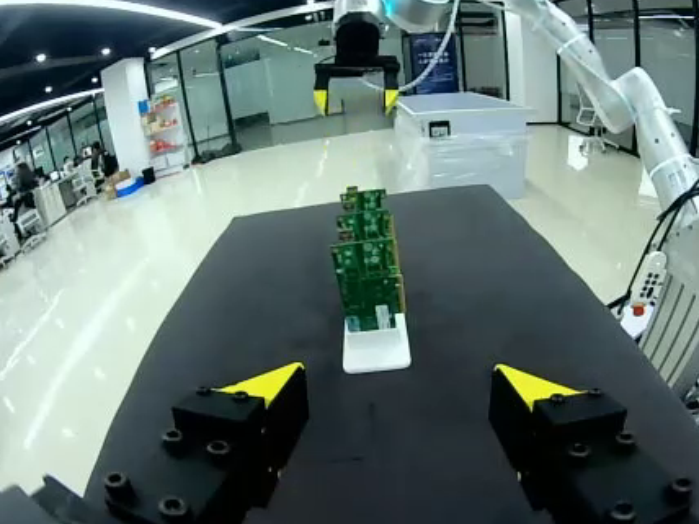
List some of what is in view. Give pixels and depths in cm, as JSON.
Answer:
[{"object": "boards", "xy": [368, 266], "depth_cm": 35.6}]

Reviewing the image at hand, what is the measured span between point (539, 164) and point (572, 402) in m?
4.152

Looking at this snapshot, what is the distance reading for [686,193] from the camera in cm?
42.7

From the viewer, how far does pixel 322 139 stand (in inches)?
215.68

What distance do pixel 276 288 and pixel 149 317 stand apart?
74.08 inches

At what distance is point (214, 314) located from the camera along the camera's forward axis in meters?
0.537

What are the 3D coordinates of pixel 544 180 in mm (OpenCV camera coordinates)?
(1945, -820, 2988)

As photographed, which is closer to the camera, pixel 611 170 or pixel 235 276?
pixel 235 276

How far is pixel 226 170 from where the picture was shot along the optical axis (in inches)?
196.42

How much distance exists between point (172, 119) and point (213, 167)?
123.6 centimetres

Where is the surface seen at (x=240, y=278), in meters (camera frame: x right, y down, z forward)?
(-0.204, 0.032, 0.623)

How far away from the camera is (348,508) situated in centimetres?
24.7

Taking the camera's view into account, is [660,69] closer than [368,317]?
No

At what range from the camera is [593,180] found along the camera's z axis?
284.9 cm

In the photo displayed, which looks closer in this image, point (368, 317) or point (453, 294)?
point (368, 317)

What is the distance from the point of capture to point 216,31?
15.289 ft

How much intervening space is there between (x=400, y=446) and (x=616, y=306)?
95.8cm

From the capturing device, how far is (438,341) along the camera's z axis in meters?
0.410
